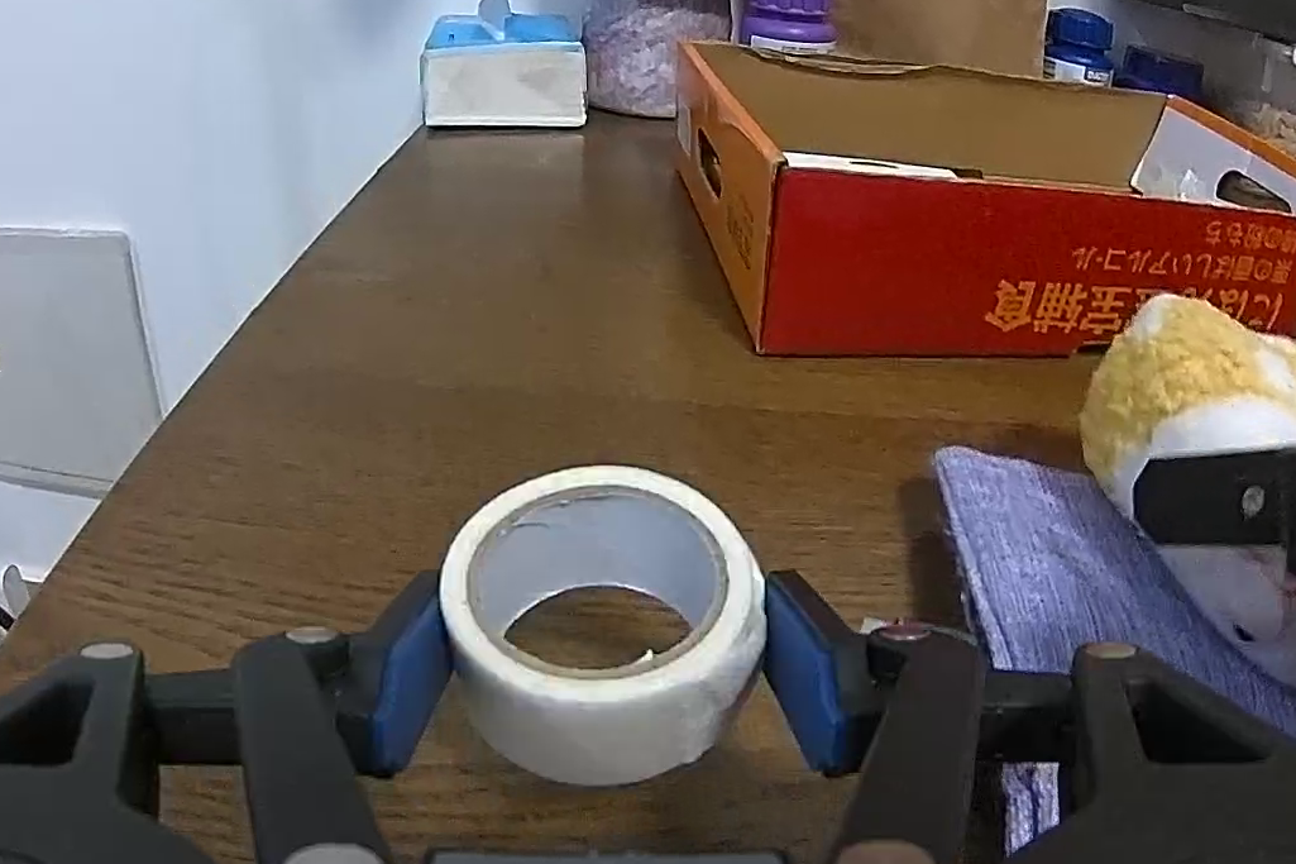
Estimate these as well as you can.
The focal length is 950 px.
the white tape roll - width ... 4.6 centimeters
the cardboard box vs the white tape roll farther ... the cardboard box
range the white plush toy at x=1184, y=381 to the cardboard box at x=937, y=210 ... 12.4 centimeters
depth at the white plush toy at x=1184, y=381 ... 19.8 centimeters
